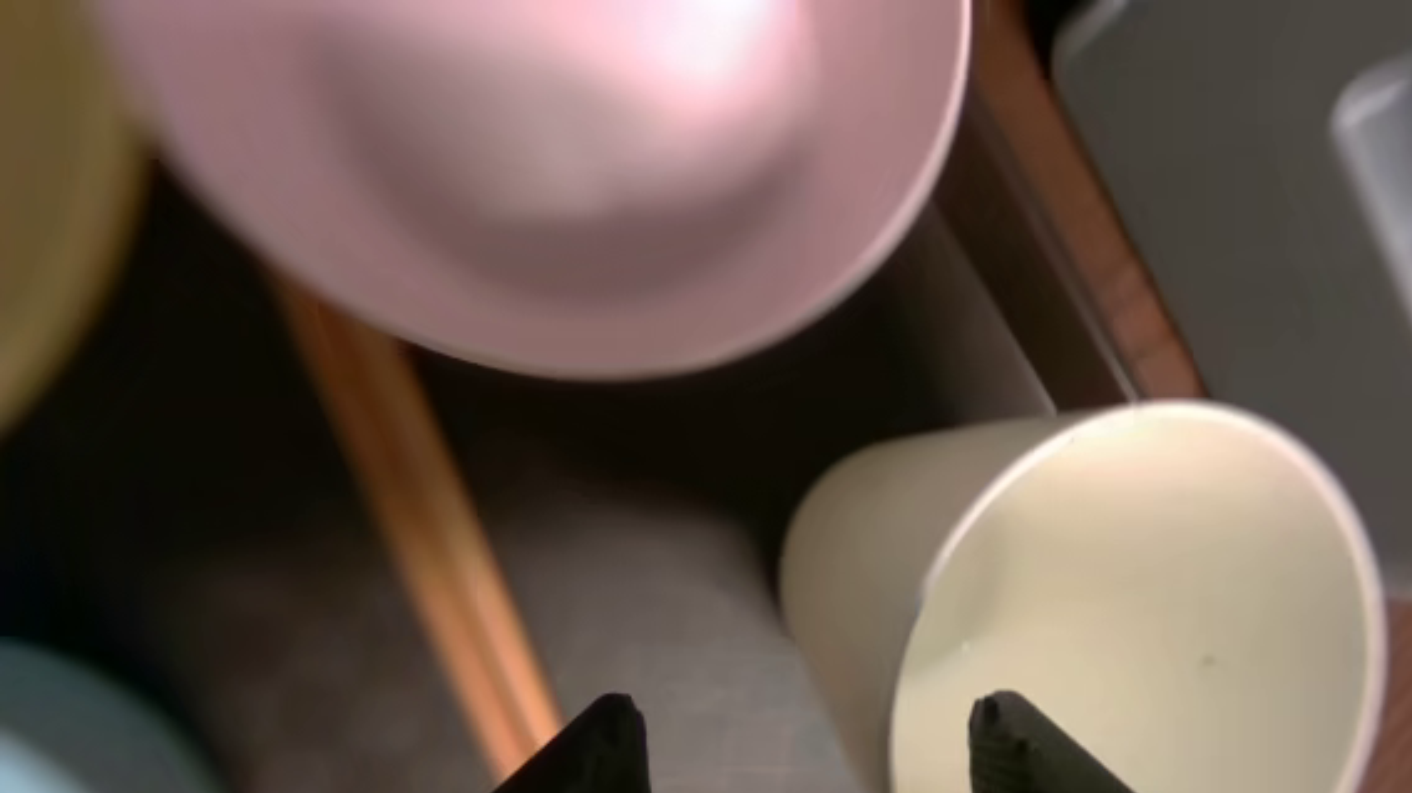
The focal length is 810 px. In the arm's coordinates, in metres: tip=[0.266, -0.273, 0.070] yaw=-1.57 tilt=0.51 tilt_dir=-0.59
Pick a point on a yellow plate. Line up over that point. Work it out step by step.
Yellow plate: at (68, 135)
Spot straight below the gripper: (686, 596)
Gap right in the image ≈ -0.102 m
Gap up in the image ≈ 0.082 m
Image right, in the arm's axes = (cos(yaw), sin(yaw)) = (cos(-1.57), sin(-1.57)) = (0.001, -1.000)
Image up, in the arm's axes = (-sin(yaw), cos(yaw)) = (1.000, 0.001)
Move = gap right × image right + gap up × image up = -0.102 × (0.001, -1.000) + 0.082 × (1.000, 0.001) = (0.082, 0.102) m
Goal = tip + move = (0.266, -0.273) + (0.082, 0.102) = (0.348, -0.171) m
Length of the move = √(0.082² + 0.102²) = 0.131 m
Lined up already (within 0.02 m)? 0.131 ≥ 0.02, so no
